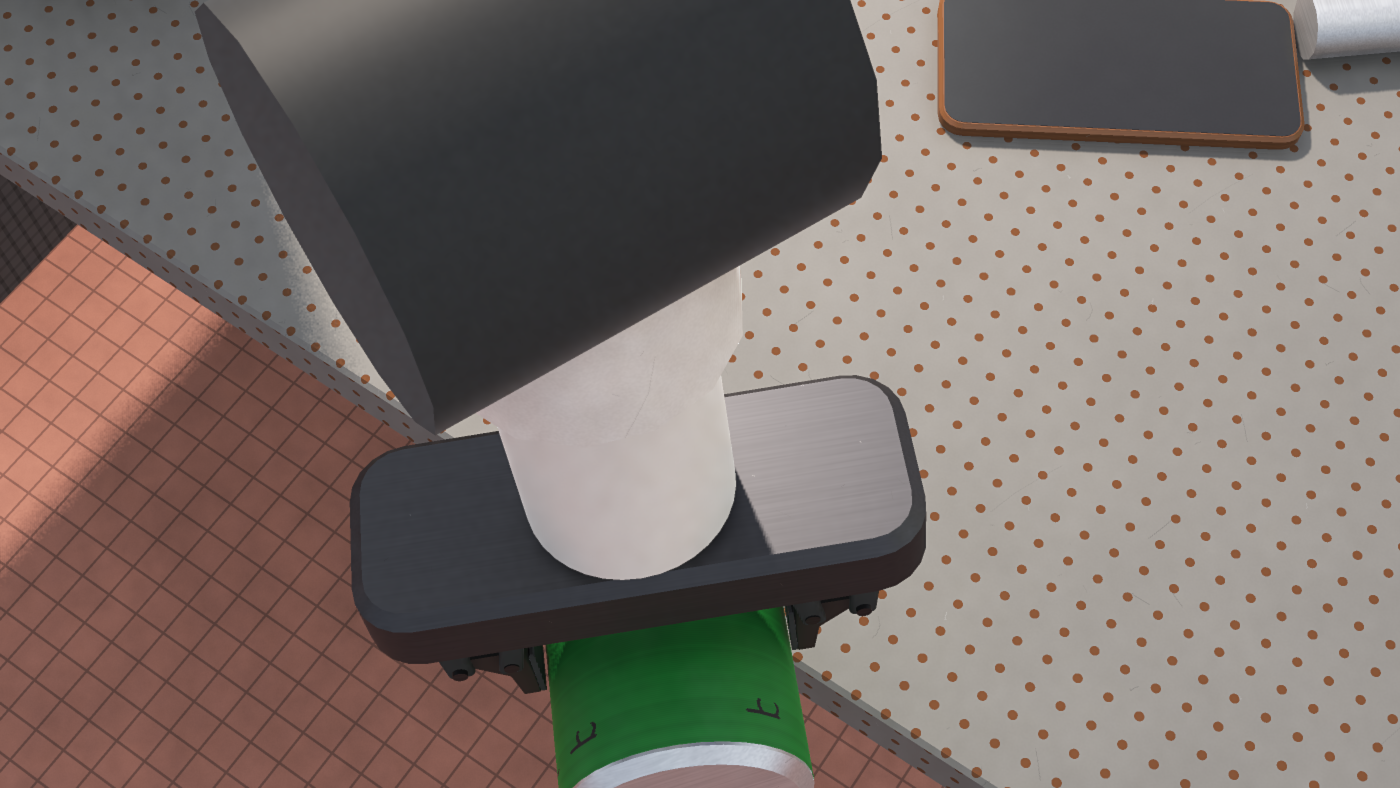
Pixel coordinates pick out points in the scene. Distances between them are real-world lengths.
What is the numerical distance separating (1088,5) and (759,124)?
0.46 metres

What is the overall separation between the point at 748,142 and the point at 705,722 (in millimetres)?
217

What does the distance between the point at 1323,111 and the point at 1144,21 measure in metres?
0.08

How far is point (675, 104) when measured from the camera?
1.121ft

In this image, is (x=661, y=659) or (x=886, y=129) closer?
(x=661, y=659)

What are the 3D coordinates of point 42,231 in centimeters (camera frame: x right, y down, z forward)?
(-53.3, -13.2, 151.9)

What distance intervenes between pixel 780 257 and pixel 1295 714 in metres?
0.25

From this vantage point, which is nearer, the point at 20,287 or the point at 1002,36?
the point at 1002,36

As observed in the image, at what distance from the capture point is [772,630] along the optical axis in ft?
1.81

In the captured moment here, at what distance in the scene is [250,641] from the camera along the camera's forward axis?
4.571ft

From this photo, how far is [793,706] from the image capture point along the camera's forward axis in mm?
543

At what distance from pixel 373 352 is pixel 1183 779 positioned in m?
0.36

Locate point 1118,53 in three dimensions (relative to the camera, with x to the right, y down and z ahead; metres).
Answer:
(0.170, -0.139, 0.762)

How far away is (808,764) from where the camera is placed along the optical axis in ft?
1.76

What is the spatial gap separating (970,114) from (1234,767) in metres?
0.27

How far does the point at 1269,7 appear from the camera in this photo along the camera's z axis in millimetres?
772

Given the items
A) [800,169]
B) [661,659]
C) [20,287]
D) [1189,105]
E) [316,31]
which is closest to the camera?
[316,31]

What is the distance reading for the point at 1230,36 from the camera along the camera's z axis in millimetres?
766

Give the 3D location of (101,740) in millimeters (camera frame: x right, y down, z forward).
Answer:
(-435, 252, 1360)

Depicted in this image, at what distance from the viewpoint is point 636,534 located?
0.46 metres

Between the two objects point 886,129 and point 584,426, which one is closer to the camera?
point 584,426

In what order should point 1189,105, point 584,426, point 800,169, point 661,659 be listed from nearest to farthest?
1. point 800,169
2. point 584,426
3. point 661,659
4. point 1189,105

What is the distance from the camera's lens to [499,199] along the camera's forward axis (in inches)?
13.10
